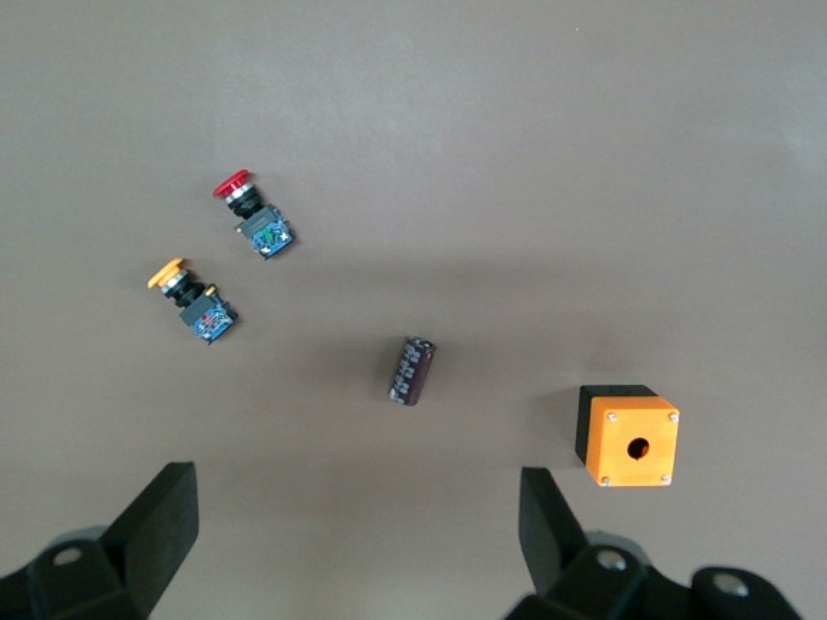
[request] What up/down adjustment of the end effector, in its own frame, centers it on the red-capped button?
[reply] 109 mm up
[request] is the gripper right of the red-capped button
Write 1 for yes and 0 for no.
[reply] 1
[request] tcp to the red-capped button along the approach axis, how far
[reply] 340 mm
